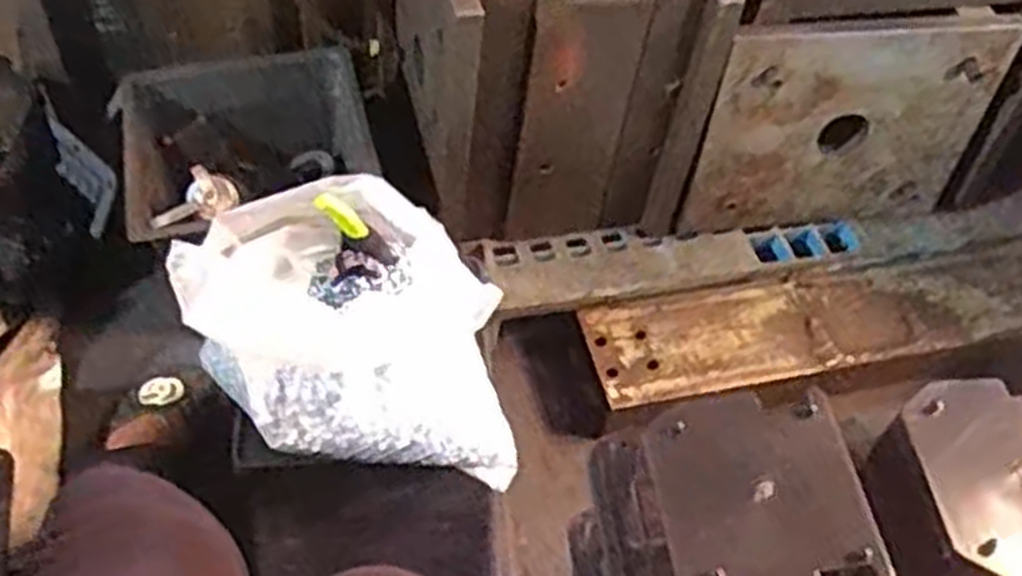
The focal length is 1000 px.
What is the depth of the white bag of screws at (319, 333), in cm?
73.2
